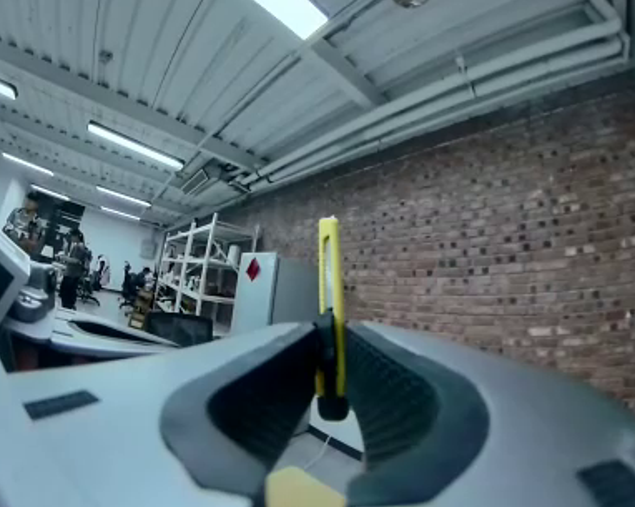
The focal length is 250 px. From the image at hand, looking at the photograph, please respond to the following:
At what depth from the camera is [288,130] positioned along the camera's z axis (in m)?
2.366

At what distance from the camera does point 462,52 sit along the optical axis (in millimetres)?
1176

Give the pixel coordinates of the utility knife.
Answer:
[328,285]

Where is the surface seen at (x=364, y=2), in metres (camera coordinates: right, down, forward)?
(0.258, -1.404, 0.962)

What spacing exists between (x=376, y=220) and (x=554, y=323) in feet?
4.407

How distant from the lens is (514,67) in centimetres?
91.5

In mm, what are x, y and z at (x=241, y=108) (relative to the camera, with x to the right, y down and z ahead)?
(-746, -1342, 2075)

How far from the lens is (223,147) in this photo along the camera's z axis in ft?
8.604

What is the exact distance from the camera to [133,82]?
5.587 ft

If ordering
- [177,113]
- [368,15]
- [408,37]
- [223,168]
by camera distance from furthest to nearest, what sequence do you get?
[223,168], [177,113], [408,37], [368,15]

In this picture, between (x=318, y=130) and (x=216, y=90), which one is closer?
(x=216, y=90)

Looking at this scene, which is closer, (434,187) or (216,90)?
(434,187)

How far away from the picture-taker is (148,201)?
4176 mm

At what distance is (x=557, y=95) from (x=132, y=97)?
11.863ft

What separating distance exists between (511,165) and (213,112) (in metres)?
2.584

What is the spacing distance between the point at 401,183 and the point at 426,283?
76.2cm

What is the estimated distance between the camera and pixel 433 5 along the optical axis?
0.903 metres

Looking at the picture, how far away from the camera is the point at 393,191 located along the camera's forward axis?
1.826 m
